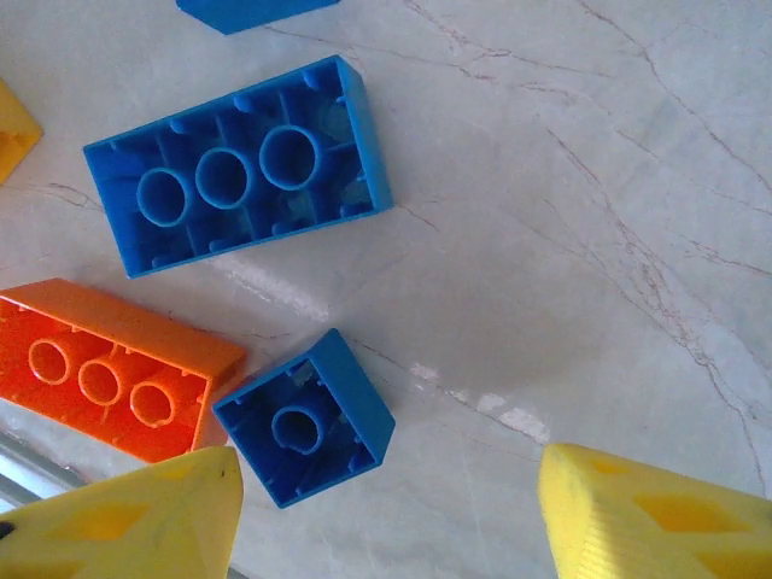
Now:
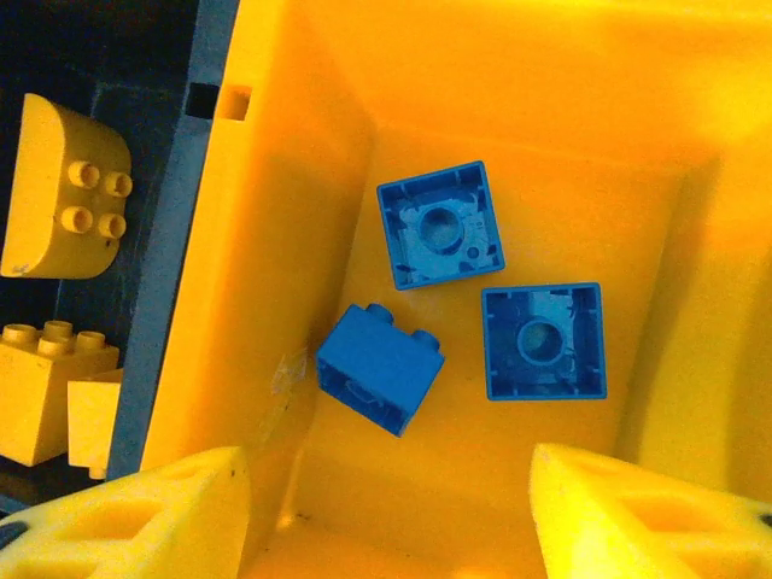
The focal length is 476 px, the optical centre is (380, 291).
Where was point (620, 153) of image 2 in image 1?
out of view
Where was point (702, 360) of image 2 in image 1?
out of view
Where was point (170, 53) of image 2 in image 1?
out of view
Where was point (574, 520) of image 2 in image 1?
on the gripper
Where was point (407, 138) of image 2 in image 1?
out of view
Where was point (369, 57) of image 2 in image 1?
out of view
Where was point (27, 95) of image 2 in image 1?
out of view
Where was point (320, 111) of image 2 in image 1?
out of view
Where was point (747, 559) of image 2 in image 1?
on the gripper
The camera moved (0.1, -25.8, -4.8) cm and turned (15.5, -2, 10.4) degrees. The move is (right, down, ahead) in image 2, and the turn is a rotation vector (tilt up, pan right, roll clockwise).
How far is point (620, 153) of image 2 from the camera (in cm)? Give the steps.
Match in image 1: out of view, so can't triangulate
Depth by eye ≈ 13.6 cm
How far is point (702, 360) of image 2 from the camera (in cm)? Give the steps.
Match in image 1: out of view, so can't triangulate
Depth by eye ≈ 10.6 cm
